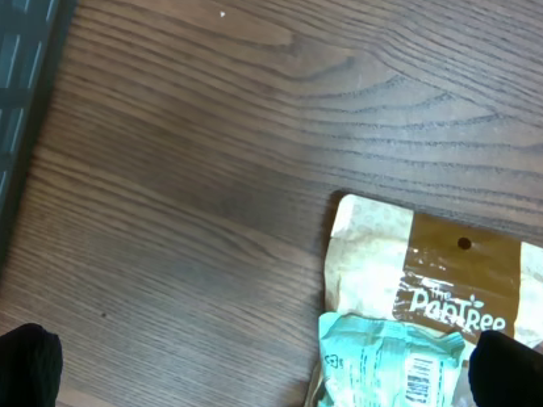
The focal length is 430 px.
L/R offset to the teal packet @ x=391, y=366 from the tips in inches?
right 2.9 in
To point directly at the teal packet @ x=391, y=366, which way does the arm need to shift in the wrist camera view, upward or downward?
down
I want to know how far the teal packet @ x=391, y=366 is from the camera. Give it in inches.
~9.3 in
